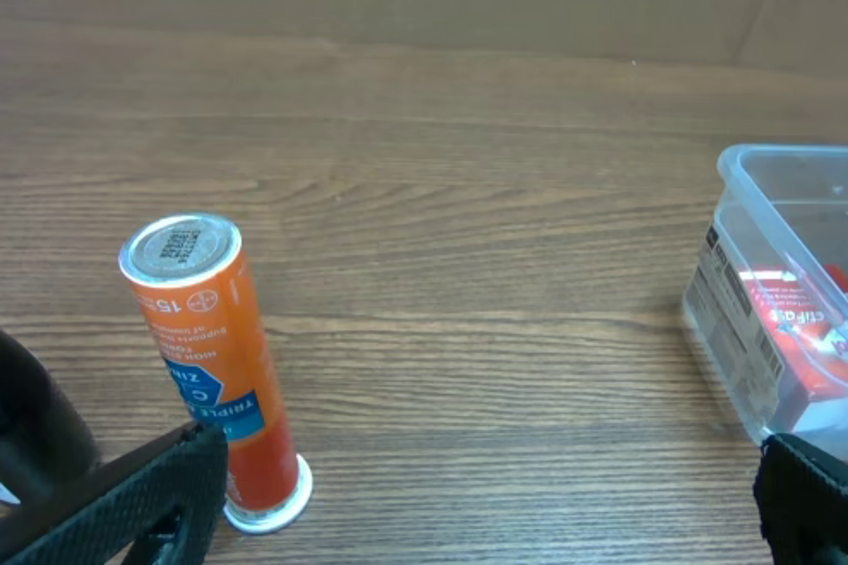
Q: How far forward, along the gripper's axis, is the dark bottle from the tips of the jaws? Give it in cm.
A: 6.2 cm.
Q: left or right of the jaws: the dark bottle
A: Left.
